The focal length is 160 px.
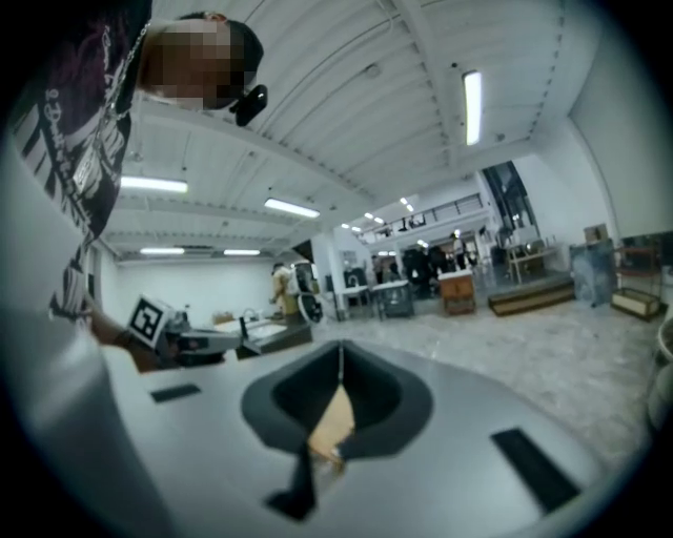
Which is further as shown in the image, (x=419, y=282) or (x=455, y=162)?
(x=419, y=282)

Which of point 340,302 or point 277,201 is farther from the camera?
point 340,302

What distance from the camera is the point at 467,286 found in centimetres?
230.9

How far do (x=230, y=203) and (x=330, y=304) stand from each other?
11.370 ft

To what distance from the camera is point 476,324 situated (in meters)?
1.912

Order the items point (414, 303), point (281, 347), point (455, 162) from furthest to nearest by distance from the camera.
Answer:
point (414, 303) → point (455, 162) → point (281, 347)

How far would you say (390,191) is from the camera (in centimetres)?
331.5

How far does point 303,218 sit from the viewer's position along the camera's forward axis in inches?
158.03

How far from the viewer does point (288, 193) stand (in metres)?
2.832

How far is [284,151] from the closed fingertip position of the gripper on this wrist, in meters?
2.265

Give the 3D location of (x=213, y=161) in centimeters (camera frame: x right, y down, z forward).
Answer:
(-168.4, -138.4, 153.0)

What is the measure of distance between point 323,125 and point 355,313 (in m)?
4.128

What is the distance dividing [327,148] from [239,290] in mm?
5588

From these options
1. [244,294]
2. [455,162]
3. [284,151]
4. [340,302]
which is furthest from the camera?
[244,294]

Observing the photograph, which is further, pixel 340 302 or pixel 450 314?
pixel 340 302

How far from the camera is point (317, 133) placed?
5.314 ft

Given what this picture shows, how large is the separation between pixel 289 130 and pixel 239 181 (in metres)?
1.210

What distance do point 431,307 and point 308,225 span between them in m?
3.983

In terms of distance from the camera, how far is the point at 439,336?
1.996 m

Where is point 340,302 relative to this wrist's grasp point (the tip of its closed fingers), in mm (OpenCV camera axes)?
(-9, 974, 4205)

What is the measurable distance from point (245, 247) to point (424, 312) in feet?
17.438

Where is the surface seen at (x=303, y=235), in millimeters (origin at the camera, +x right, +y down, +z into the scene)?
(-1261, -993, 5187)

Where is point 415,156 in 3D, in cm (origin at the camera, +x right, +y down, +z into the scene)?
(129.6, -189.0, 225.4)

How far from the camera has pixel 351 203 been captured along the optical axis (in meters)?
3.763

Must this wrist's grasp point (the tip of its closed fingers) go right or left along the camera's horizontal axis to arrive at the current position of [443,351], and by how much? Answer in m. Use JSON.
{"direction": "right", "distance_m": 1.261}

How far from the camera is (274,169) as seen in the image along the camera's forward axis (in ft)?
6.842

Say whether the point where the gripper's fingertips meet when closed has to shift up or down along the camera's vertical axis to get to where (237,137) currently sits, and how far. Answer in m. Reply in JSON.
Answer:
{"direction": "up", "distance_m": 1.383}
